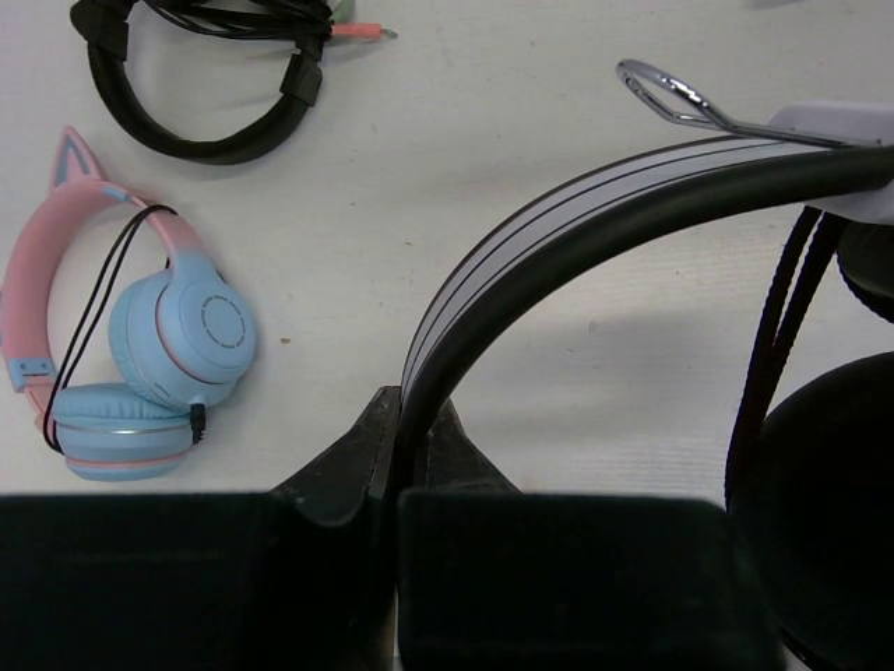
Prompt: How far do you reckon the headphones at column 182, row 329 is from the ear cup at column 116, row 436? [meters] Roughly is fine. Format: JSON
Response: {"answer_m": 0.07}

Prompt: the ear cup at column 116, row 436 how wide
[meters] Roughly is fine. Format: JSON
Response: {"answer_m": 0.07}

